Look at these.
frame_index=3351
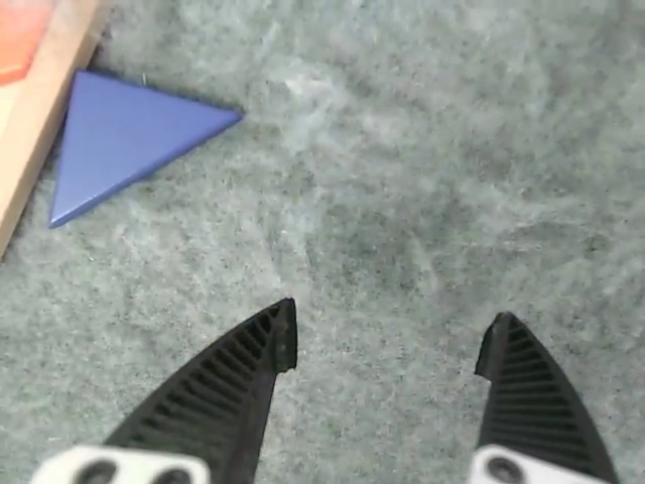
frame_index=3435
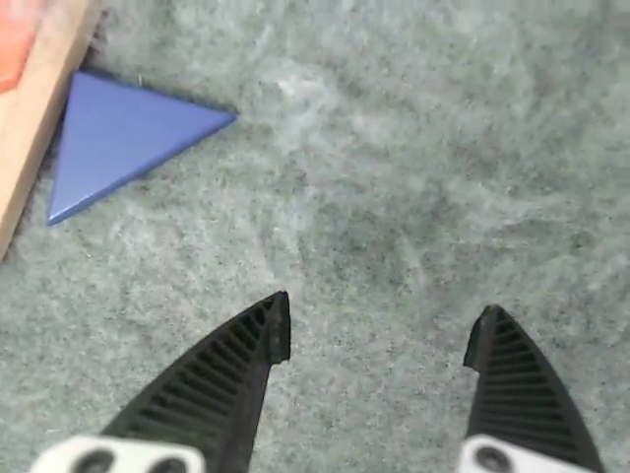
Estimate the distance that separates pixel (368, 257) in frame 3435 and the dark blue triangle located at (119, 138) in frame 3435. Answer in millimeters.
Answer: 87 millimetres
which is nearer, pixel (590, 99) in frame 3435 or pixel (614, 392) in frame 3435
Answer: pixel (590, 99) in frame 3435
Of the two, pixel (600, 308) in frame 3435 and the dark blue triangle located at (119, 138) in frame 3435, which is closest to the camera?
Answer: the dark blue triangle located at (119, 138) in frame 3435
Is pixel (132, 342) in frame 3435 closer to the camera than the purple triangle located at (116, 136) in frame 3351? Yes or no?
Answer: no
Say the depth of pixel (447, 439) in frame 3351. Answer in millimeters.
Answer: 168 millimetres
